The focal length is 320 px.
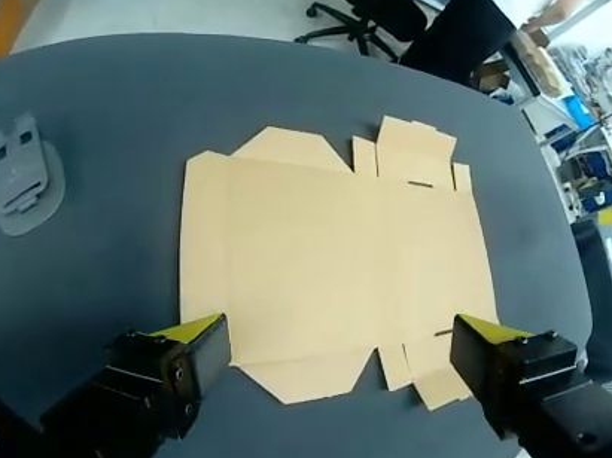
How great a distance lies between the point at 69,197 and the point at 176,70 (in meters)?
0.18

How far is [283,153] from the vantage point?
0.32 meters

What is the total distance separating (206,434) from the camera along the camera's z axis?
20.6 centimetres

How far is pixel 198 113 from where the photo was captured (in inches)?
11.52

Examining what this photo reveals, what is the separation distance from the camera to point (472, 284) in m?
0.38

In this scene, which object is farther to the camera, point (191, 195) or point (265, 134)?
point (265, 134)

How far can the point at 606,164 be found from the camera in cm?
245.3

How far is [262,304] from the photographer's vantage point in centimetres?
26.4

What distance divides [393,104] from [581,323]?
2.336 feet

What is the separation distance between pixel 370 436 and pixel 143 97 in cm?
40.8

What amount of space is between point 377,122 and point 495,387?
1.255ft

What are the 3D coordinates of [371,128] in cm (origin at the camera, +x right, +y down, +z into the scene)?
(8.5, -13.2, 39.0)

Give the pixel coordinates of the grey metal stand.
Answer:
(20,170)

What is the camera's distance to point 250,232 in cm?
28.0

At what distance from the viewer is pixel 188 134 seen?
0.924ft

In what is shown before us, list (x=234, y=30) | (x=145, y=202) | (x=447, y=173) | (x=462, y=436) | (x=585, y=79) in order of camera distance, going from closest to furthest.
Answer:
(x=145, y=202) < (x=462, y=436) < (x=447, y=173) < (x=234, y=30) < (x=585, y=79)

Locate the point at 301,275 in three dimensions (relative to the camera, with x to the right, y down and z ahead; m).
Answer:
(-0.004, 0.043, 0.287)

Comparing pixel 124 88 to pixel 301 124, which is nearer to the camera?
pixel 124 88
